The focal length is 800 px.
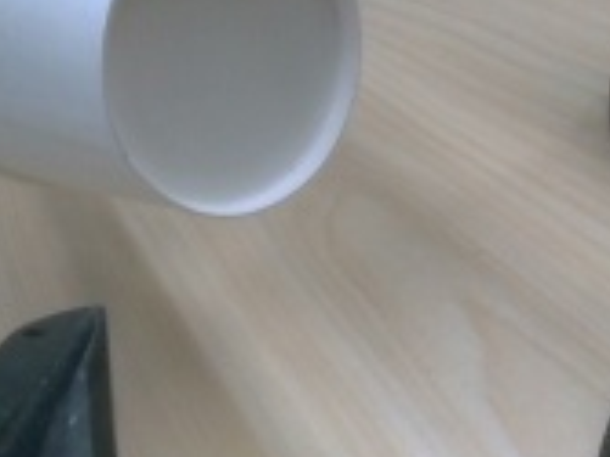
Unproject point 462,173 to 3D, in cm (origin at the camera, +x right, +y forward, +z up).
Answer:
(5.2, 26.6, 1.7)

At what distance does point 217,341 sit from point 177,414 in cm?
2.7

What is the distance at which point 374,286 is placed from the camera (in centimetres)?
22.7

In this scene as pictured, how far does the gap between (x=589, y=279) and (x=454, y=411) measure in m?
0.06

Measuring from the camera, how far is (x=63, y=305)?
248mm

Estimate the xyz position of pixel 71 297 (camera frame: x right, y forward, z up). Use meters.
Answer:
(-0.074, 0.250, -0.022)

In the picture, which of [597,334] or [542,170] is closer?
[597,334]

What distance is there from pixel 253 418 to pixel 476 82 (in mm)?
177

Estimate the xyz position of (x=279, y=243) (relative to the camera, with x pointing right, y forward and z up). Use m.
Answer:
(-0.008, 0.253, -0.005)

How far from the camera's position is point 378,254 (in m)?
0.24

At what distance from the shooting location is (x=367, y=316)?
218 mm

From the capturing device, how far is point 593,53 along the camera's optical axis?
12.49 inches

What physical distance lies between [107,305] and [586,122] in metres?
0.17

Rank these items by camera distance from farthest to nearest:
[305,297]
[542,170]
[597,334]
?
[542,170] > [305,297] > [597,334]

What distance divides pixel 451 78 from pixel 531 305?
0.448 ft

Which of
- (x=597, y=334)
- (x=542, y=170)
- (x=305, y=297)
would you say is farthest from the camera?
(x=542, y=170)

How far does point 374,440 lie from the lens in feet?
0.60

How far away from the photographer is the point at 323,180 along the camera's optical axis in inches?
10.92

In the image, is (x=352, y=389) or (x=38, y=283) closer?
(x=352, y=389)

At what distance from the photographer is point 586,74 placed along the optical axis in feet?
1.00

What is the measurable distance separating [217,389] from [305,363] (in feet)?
0.08

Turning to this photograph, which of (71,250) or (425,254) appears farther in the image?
(71,250)

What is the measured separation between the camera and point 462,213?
24.8 centimetres
